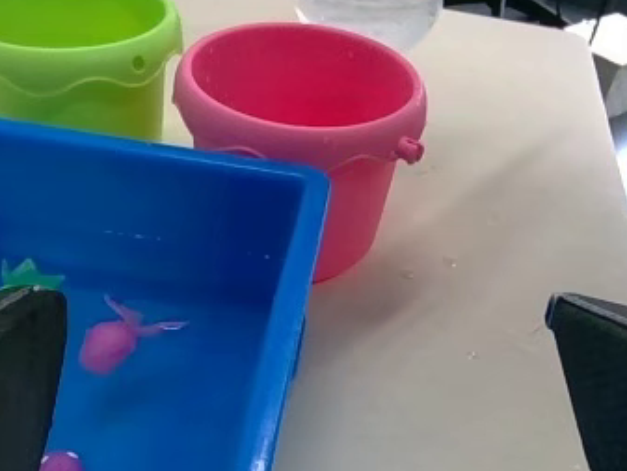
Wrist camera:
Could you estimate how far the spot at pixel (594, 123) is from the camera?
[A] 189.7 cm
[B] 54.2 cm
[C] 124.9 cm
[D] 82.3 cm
B
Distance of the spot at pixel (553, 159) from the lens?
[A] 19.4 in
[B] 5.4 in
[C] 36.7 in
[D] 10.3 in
A
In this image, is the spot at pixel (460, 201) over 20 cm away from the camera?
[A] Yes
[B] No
A
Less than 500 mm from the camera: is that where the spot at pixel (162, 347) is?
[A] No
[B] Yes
B
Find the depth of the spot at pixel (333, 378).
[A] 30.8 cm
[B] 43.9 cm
A
